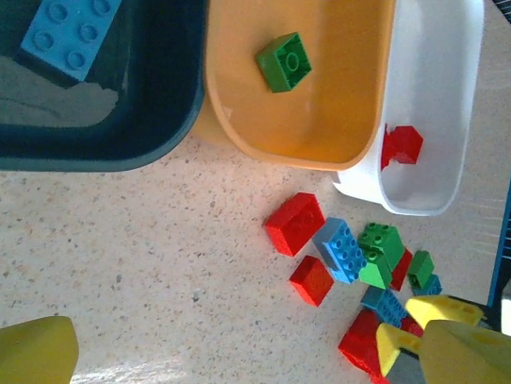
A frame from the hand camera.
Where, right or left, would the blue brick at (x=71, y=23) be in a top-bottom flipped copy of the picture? left
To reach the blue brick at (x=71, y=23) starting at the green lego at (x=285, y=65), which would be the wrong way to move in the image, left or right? right
